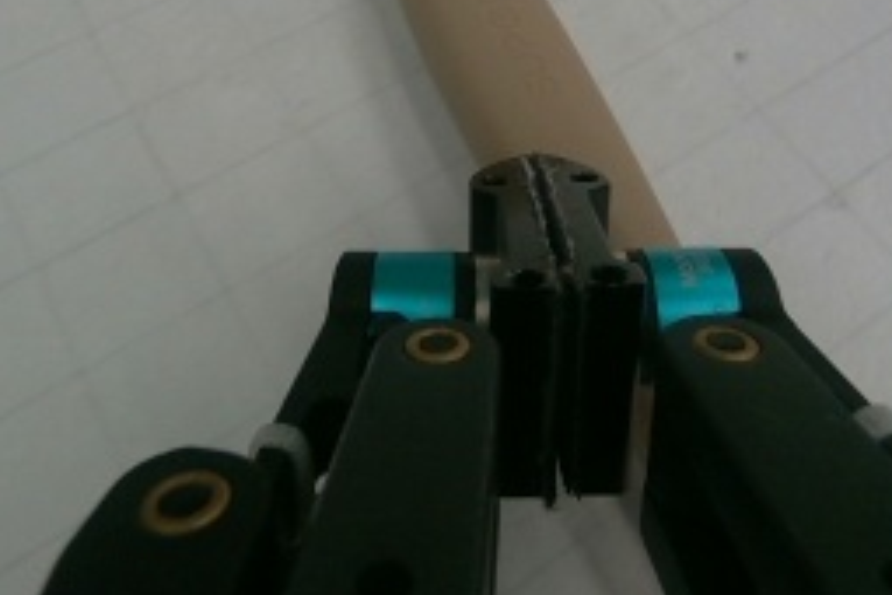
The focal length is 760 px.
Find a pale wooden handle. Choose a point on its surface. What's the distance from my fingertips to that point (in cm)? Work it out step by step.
Where the fingertips would meet: pixel (514, 239), depth ≈ 11.2 cm
Pale wooden handle: pixel (512, 82), depth ≈ 10.6 cm
Forward = object depth - fingertip depth = 10.6 - 11.2 = -0.6 cm
Right of the fingertips ≈ -0.1 cm
Down from the fingertips ≈ -2.2 cm
Total distance = sqrt(forward^2 + right^2 + down^2) = sqrt((-0.6)^2 + (-0.1)^2 + (-2.2)^2) = 2.3 cm
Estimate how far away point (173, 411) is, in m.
0.111
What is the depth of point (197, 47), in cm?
13.9
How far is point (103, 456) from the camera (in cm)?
10.8
